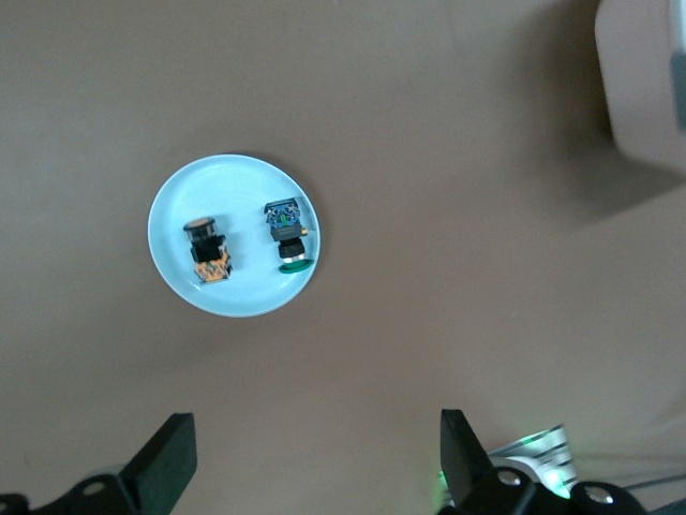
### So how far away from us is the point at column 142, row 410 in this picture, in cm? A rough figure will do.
The depth is 54 centimetres.

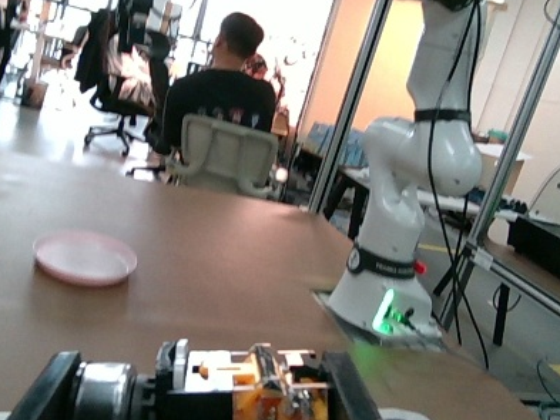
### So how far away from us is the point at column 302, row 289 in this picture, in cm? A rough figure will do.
The depth is 119 centimetres.

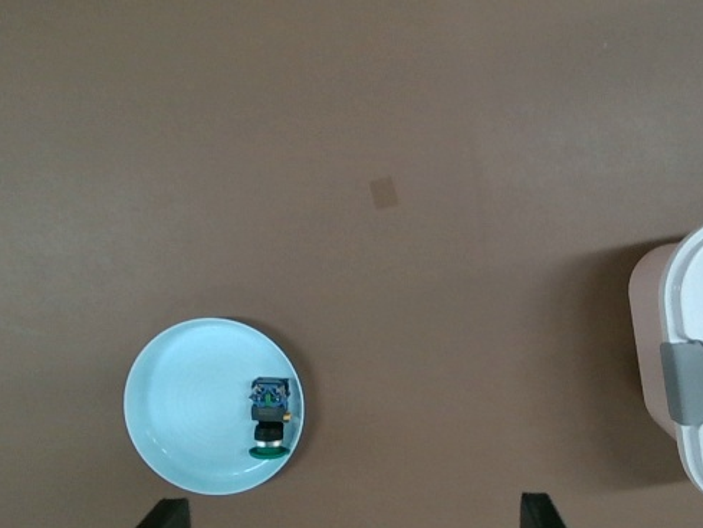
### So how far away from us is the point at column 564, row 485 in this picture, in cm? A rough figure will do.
The depth is 56 centimetres.

